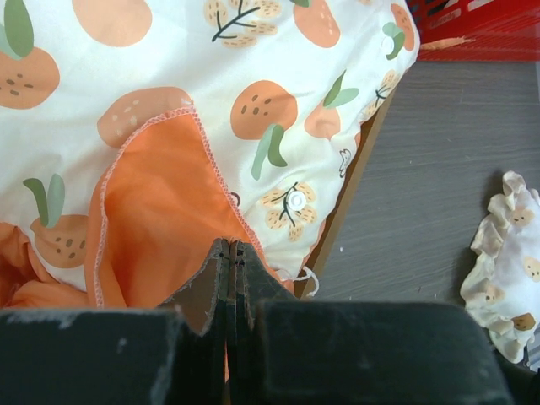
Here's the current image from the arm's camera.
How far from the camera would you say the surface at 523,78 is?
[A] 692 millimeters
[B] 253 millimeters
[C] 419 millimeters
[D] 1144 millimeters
[A]
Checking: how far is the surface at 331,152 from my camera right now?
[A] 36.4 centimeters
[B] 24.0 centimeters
[B]
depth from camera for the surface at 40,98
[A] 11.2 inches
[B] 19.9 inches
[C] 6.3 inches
[C]
